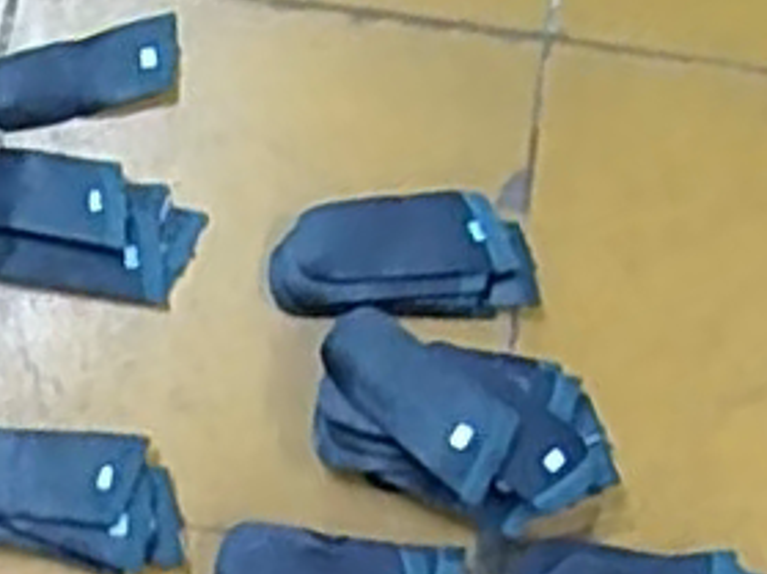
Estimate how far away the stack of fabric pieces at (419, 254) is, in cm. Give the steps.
Edge pixels: (267, 264), (536, 264)
Real size ≈ 9.6 cm
Size in the image = 536 - 267 = 269 px
Focal length ≈ 1580 px
Distance = focal length · real size / size in the image = 1580 · 9.6 / 269 = 56.4 cm
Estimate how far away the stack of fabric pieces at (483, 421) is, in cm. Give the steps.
Edge pixels: (319, 387), (618, 475)
Real size ≈ 10.6 cm
Size in the image = √((618 - 319)² + (475 - 387)²) = 312 px
Distance = focal length · real size / size in the image = 1580 · 10.6 / 312 = 53.7 cm
